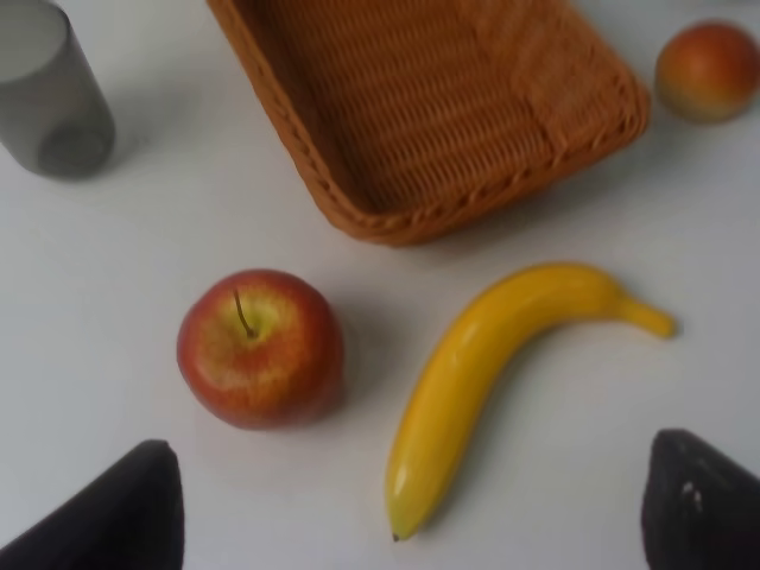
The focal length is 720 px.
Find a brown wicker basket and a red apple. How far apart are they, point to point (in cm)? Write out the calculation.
Brown wicker basket: at (600, 88), depth: about 45.3 cm
Red apple: at (261, 347), depth: about 35.5 cm
Offset in the image plane: about 24.8 cm
Depth offset = 45.3 - 35.5 = 9.8 cm
Distance = sqrt(offset in the image plane^2 + depth offset^2) = sqrt(24.8^2 + 9.8^2) = 26.7 cm
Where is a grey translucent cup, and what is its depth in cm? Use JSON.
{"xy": [48, 88], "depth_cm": 40.6}
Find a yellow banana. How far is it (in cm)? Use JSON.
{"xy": [489, 369], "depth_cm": 38.7}
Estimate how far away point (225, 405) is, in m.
0.353
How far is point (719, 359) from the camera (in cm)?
42.6
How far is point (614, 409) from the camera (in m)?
0.411
